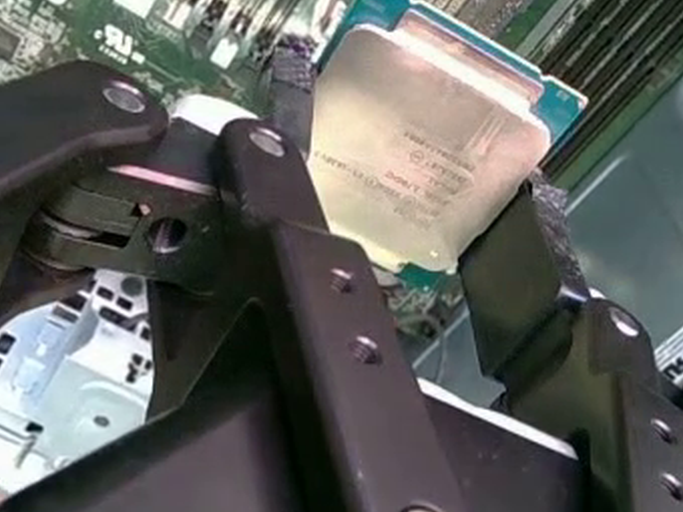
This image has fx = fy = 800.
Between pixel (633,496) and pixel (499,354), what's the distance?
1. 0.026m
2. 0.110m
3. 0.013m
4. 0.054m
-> 4
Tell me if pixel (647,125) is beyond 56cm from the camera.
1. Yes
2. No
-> 2
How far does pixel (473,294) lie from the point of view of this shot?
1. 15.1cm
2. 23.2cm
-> 1
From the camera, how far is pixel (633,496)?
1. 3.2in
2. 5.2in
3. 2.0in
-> 1
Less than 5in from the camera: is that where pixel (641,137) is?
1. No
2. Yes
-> 1
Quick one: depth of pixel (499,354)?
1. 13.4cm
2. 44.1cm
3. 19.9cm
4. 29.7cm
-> 1
